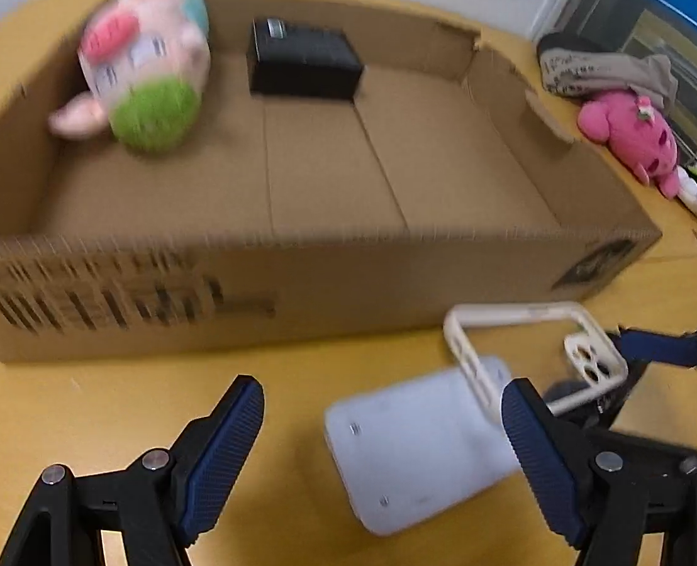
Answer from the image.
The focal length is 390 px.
> Identify the one closer to the camera: the pig plush at pixel (148,61) or the flat white box at pixel (418,458).
flat white box
> Is the cream phone case at pixel (531,344) more distant from the camera than 14 cm?
yes
> Please report the distance between the lens and the shallow cardboard box at pixel (255,282). Measure in centimeters. Leave out the unit.
14.1
